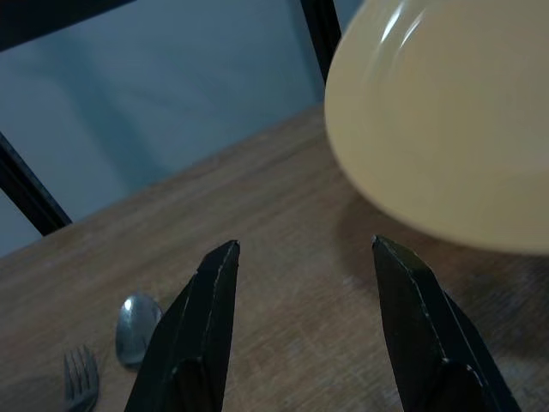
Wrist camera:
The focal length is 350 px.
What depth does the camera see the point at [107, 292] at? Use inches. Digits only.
13.4
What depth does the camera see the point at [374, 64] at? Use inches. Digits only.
8.7
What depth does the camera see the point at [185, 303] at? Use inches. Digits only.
3.0
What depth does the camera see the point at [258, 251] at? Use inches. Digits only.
12.0
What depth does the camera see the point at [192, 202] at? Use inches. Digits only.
17.9
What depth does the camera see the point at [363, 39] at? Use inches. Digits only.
8.8
